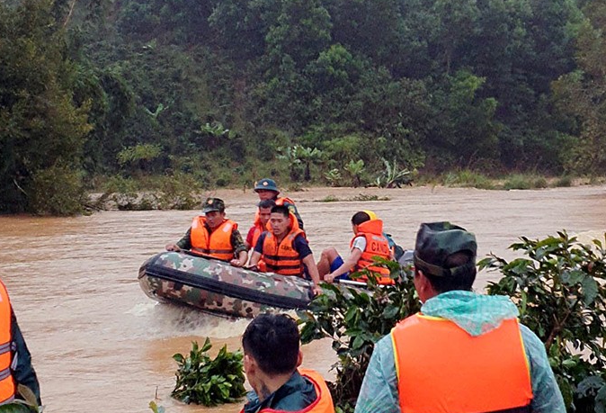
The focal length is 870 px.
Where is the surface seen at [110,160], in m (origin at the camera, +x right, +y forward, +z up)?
(-8.03, 36.06, 1.91)

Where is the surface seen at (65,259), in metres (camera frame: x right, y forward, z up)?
(-3.81, 13.88, -0.85)

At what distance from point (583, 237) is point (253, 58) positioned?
35.3 metres

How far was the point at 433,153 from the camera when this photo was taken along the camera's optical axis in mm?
41969

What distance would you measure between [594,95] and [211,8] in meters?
23.1

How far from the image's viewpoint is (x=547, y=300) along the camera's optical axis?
11.9 ft

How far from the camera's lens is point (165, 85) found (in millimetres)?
41476

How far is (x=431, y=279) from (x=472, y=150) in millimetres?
41453

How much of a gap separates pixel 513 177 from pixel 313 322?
110 feet

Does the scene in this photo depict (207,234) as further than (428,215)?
No

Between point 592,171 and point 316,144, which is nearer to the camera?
point 592,171

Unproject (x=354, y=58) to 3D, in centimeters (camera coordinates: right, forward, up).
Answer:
(251, 4221, 715)

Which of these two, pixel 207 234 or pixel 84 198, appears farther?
pixel 84 198

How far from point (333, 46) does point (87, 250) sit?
91.8 ft

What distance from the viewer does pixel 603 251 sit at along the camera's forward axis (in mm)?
3512

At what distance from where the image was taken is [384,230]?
55.2 feet

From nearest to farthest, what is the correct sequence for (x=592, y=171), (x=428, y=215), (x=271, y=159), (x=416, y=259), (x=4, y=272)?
(x=416, y=259) → (x=4, y=272) → (x=428, y=215) → (x=592, y=171) → (x=271, y=159)

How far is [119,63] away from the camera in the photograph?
134 ft

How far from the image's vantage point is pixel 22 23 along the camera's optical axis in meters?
21.5

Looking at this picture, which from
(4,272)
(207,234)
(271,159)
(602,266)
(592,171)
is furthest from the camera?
(271,159)

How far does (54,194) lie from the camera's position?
2127 centimetres

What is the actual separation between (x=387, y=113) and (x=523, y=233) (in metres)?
26.4

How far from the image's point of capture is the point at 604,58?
26.3 metres
